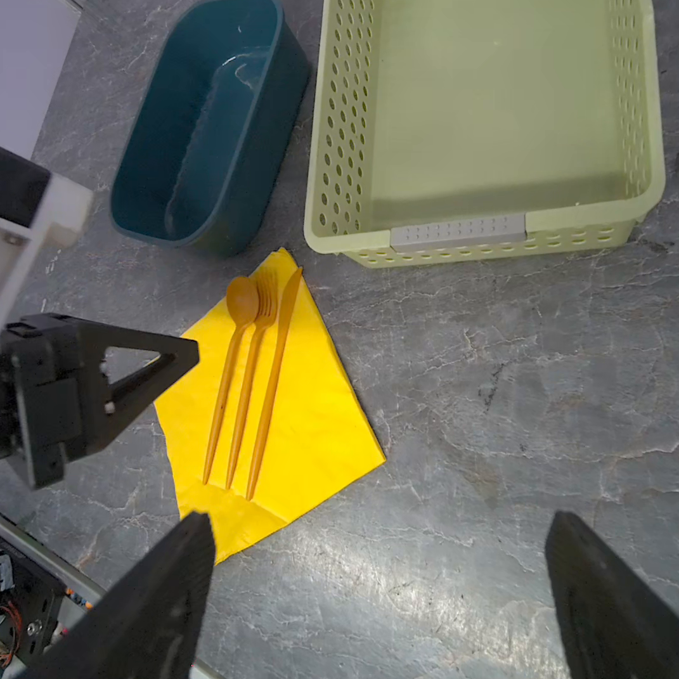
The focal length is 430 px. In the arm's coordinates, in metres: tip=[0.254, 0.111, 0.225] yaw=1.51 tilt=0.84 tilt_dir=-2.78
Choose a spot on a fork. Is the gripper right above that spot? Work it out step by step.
Fork: at (267, 290)
Spot straight below the gripper: (508, 462)
Offset right in the picture ~ -0.203 m
Offset up in the picture ~ 0.137 m
Picture right, in the arm's axes = (cos(yaw), sin(yaw)) = (cos(1.51), sin(1.51)) = (0.061, 0.998)
Picture up, in the arm's axes = (-sin(yaw), cos(yaw)) = (-0.998, 0.061)
Move = offset right * picture right + offset up * picture up = -0.203 * (0.061, 0.998) + 0.137 * (-0.998, 0.061) = (-0.149, -0.194) m
Target = tip + move = (0.254, 0.111) + (-0.149, -0.194) = (0.105, -0.083) m
Distance to move = sqrt((-0.149)**2 + (-0.194)**2) = 0.245 m
Lined up (within 0.02 m)? 0.245 >= 0.02, so no
